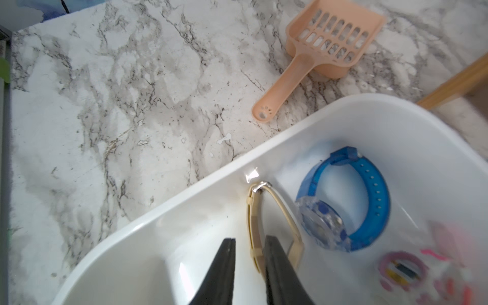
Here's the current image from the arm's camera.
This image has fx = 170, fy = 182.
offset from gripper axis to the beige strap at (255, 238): 0.8 centimeters to the right, then 2.9 centimeters down.
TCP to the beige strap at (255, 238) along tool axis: 2.9 centimeters.
